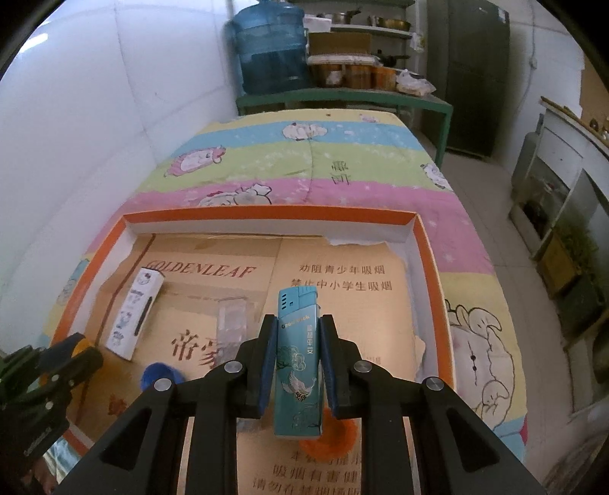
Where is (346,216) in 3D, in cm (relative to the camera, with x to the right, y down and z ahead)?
(3.6, -3.5, 17.9)

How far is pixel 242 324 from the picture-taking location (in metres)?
0.13

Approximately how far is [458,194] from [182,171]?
135.9 cm

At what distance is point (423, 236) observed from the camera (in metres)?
0.15

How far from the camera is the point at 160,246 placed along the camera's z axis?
0.21 metres

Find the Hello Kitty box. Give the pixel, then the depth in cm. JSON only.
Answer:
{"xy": [134, 320], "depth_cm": 13.9}

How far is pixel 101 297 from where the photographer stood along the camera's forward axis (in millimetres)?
168

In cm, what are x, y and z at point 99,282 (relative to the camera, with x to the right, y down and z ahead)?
(-20.6, 2.2, 17.4)

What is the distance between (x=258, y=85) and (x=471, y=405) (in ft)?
3.22

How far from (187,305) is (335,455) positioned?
0.465 ft

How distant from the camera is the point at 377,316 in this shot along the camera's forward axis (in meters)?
0.14

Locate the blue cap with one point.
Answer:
[157, 374]

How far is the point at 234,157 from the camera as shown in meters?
0.33

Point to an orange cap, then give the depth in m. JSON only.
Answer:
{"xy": [331, 438], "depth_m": 0.098}

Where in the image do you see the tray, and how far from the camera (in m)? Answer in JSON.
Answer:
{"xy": [267, 211], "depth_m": 0.188}

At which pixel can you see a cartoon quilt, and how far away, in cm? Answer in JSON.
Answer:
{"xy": [312, 163], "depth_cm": 29.1}

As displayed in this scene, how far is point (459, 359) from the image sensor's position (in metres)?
0.12

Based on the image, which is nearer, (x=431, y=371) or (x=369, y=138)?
(x=431, y=371)

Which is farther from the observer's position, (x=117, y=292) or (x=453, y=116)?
(x=453, y=116)

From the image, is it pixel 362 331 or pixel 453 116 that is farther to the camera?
pixel 453 116

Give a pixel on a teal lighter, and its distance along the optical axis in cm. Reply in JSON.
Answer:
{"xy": [298, 362], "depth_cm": 10.6}

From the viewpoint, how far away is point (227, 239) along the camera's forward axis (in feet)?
0.67

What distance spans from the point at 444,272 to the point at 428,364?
86 millimetres
